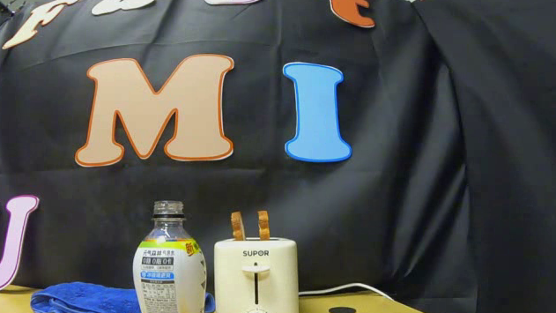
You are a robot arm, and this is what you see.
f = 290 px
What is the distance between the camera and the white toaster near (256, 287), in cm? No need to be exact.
34
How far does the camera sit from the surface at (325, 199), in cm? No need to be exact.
64
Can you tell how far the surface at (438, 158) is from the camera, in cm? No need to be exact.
62
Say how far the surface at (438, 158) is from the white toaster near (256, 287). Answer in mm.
549
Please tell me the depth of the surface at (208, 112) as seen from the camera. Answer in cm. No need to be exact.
69
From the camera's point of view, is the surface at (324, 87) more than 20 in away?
Yep.
